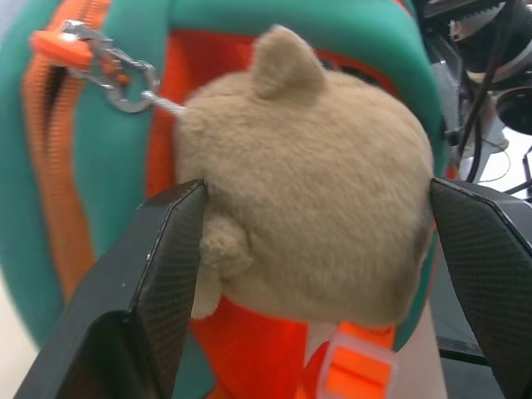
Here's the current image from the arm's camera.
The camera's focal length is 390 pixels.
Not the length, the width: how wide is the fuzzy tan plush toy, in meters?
The physical width of the fuzzy tan plush toy comes out to 0.066 meters.
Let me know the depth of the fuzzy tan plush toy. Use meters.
The range from the camera to the fuzzy tan plush toy is 0.092 meters.
